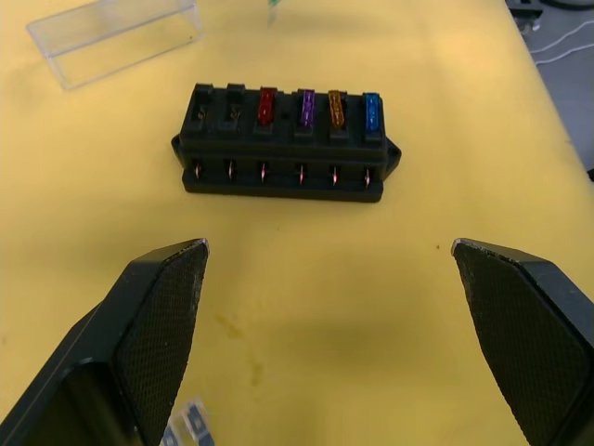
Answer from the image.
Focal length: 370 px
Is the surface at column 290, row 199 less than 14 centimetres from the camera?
No

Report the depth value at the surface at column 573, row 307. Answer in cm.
6.3 centimetres

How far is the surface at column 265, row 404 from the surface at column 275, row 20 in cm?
23.5 centimetres

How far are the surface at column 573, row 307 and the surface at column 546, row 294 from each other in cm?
0.4 centimetres

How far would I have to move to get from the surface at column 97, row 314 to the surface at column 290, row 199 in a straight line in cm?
12.1 centimetres

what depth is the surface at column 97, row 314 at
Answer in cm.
6.2 centimetres

